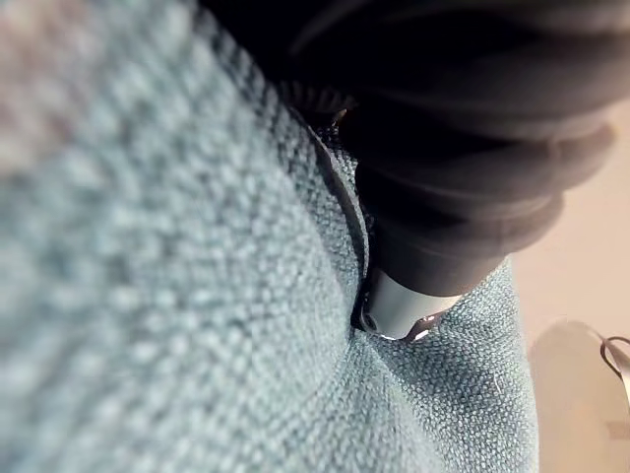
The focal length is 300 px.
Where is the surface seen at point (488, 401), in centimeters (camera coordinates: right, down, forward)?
(5.5, 5.1, 9.9)

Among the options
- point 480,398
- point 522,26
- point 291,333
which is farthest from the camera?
point 480,398

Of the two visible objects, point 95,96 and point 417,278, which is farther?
point 417,278

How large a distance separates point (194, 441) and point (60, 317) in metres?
0.031

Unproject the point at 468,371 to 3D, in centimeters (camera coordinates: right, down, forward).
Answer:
(4.9, 4.3, 10.2)

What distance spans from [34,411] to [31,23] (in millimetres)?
56

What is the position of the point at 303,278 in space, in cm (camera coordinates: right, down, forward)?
(-0.4, 0.7, 6.7)

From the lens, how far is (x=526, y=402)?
104mm

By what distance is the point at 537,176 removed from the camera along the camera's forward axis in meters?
0.056

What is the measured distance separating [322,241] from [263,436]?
0.139 ft

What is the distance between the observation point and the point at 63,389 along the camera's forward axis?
46mm

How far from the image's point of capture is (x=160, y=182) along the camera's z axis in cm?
5.1

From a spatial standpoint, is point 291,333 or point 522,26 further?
point 291,333

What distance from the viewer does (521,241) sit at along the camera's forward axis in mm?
69

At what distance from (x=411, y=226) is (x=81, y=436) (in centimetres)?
6.9

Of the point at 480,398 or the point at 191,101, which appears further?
the point at 480,398

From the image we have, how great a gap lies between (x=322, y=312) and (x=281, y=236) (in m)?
0.022

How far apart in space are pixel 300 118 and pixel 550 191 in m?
0.052

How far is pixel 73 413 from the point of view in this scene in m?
0.046

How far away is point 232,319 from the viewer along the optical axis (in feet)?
0.187

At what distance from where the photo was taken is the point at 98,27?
0.041 meters

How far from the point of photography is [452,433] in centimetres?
9.6

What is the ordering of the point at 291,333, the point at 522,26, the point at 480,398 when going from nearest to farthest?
1. the point at 522,26
2. the point at 291,333
3. the point at 480,398
